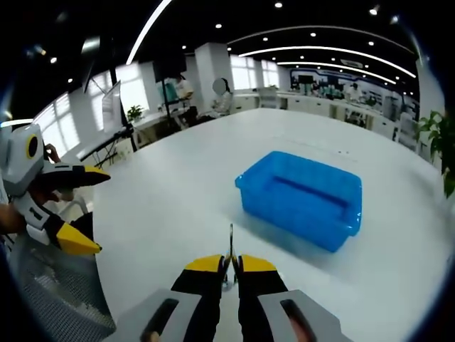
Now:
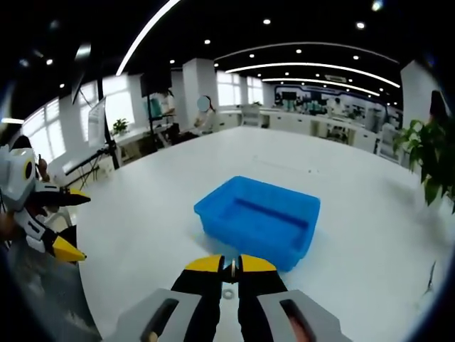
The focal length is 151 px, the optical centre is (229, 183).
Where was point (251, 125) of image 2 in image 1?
[269, 107]
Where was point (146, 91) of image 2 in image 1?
[160, 76]
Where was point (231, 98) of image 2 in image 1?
[246, 82]
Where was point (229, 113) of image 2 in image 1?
[245, 96]
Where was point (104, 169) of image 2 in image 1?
[122, 152]
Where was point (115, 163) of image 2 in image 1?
[133, 146]
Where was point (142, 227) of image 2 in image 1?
[169, 208]
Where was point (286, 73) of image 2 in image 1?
[301, 57]
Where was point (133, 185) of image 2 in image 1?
[155, 165]
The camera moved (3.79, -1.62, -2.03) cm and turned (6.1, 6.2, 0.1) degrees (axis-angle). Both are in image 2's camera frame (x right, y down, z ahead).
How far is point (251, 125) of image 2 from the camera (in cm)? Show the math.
Same point in image 1: (269, 107)
Lens distortion: too large to triangulate
Estimated depth ≈ 280.5 cm
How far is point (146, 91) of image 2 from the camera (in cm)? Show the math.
Same point in image 1: (160, 76)
Lens distortion: too large to triangulate
Estimated depth ≈ 139.6 cm
